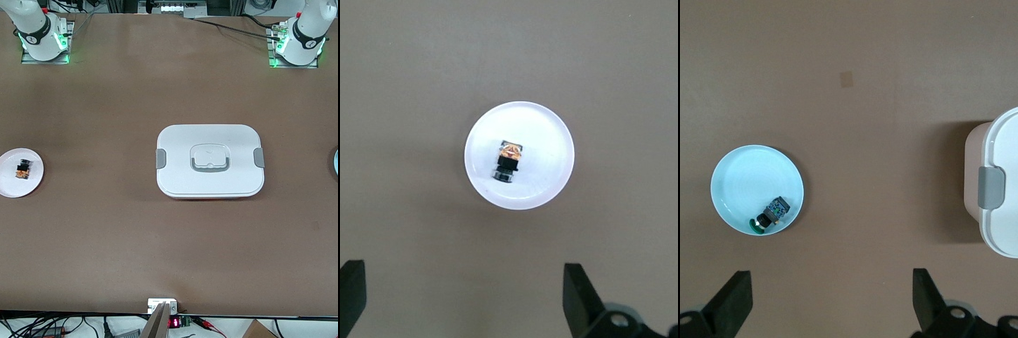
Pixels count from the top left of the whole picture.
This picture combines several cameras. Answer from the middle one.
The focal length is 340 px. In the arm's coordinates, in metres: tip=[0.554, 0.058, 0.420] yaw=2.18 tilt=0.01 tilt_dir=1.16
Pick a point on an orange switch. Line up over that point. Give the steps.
Orange switch: pixel (509, 161)
Going straight down, the gripper lands at: (480, 152)
Offset right in the picture ~ 0.046 m
Offset up in the picture ~ -0.010 m
Picture right, in the arm's axes = (cos(yaw), sin(yaw)) = (cos(2.18), sin(2.18)) = (-0.572, 0.820)
Picture up, in the arm's axes = (-sin(yaw), cos(yaw)) = (-0.820, -0.572)
Move = offset right * picture right + offset up * picture up = 0.046 * (-0.572, 0.820) + (-0.010) * (-0.820, -0.572) = (-0.018, 0.043) m
Target = tip + move = (0.554, 0.058) + (-0.018, 0.043) = (0.536, 0.101) m
Distance to move = sqrt((-0.018)**2 + 0.043**2) = 0.047 m
Lined up to begin with (within 0.02 m)? 0.047 >= 0.02, so no
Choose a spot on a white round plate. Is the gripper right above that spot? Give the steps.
White round plate: pixel (543, 173)
Going straight down, the gripper lands at: (480, 152)
Offset right in the picture ~ 0.109 m
Offset up in the picture ~ -0.037 m
Picture right, in the arm's axes = (cos(yaw), sin(yaw)) = (cos(2.18), sin(2.18)) = (-0.572, 0.820)
Picture up, in the arm's axes = (-sin(yaw), cos(yaw)) = (-0.820, -0.572)
Move = offset right * picture right + offset up * picture up = 0.109 * (-0.572, 0.820) + (-0.037) * (-0.820, -0.572) = (-0.032, 0.111) m
Target = tip + move = (0.554, 0.058) + (-0.032, 0.111) = (0.522, 0.169) m
Distance to move = sqrt((-0.032)**2 + 0.111**2) = 0.116 m
Lined up (within 0.02 m)? 0.116 >= 0.02, so no
